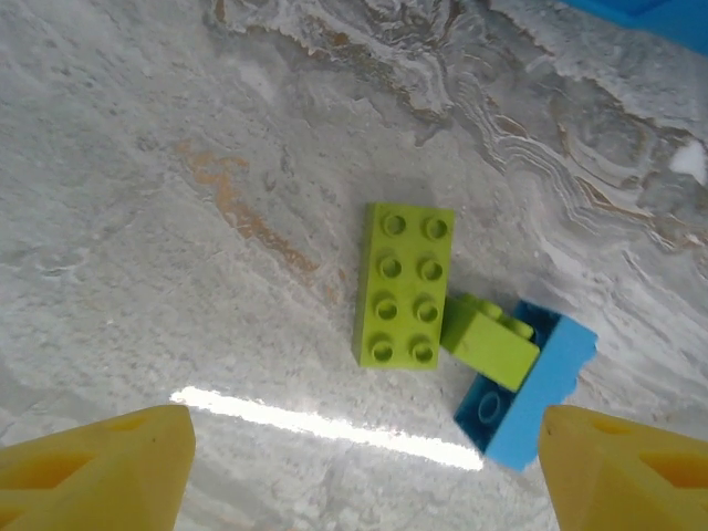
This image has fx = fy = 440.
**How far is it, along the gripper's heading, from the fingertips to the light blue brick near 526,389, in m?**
0.06 meters

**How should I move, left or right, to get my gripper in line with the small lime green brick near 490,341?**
right

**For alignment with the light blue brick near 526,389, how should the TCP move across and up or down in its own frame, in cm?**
6 centimeters to the right, 4 centimeters down

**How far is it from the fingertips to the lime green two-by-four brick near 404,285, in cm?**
8 centimeters

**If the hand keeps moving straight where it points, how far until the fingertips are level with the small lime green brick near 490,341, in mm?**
66 millimeters

